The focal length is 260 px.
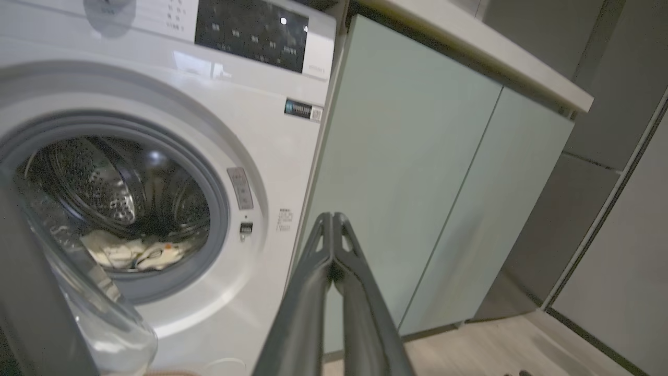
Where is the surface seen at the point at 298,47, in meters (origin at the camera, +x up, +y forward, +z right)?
(0.201, 0.375, -0.049)

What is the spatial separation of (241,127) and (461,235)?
633mm

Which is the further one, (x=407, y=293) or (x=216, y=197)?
(x=407, y=293)

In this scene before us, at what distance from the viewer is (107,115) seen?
0.33m

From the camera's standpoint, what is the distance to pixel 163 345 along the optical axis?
466 millimetres

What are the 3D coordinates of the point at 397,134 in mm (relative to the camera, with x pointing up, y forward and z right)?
(92, 487, 125)

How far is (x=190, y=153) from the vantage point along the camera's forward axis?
0.38 metres

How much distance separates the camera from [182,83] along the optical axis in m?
0.33

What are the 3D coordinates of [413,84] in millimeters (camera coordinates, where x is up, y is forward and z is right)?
(179, 459, 148)

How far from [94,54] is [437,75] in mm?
517

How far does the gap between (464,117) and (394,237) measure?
30.4 centimetres

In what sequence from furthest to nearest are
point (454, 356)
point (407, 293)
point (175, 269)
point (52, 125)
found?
point (454, 356) → point (407, 293) → point (175, 269) → point (52, 125)

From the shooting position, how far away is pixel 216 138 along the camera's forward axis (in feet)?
1.25

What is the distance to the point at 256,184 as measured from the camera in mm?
428

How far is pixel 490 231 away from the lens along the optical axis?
0.75m

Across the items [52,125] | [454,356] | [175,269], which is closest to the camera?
[52,125]

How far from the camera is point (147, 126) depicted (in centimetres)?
34.9

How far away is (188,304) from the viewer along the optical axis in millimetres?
473

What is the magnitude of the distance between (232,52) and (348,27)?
188 millimetres

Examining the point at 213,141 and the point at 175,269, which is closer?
the point at 213,141

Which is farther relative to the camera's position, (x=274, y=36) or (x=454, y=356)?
(x=454, y=356)

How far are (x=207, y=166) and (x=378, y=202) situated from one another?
32.7cm

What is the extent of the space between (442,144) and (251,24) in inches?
16.68
